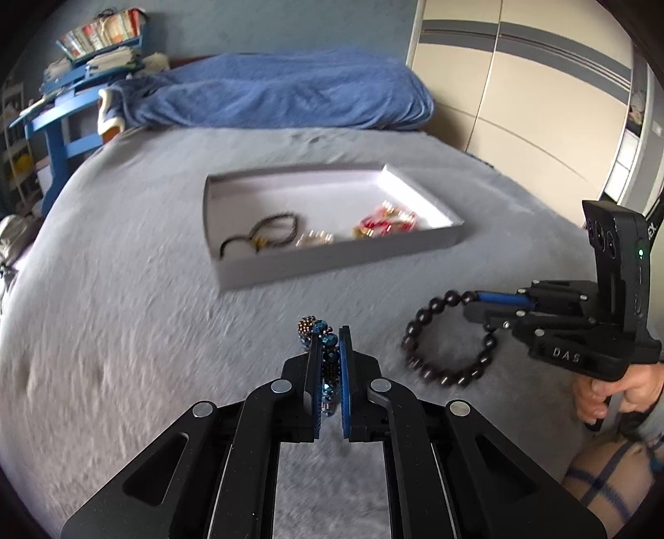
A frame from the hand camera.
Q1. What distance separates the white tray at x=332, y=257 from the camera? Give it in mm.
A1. 233

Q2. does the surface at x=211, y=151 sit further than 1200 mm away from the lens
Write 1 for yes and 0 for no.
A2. 0

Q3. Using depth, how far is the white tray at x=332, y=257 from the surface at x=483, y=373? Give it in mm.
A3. 171

